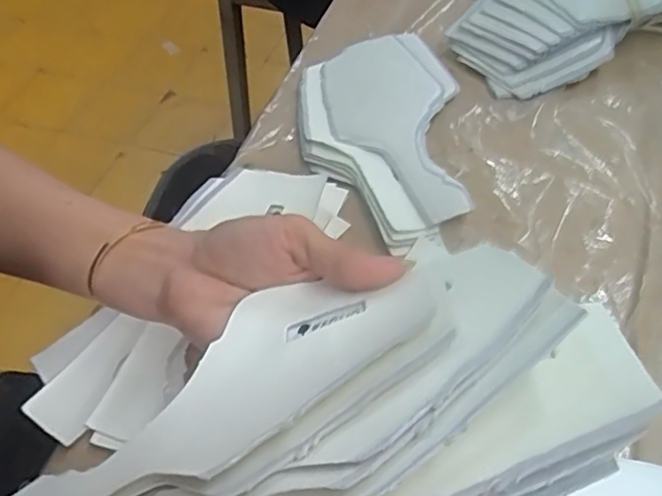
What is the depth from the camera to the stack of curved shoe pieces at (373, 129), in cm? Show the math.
Edges: (391, 35), (391, 251)
Real size across the view ≈ 16.7 cm
Size in the image = 251 - 35 = 216 px
Focal length ≈ 580 px
Depth = focal length * real size / size in the image = 580 * 16.7 / 216 = 44.8 cm
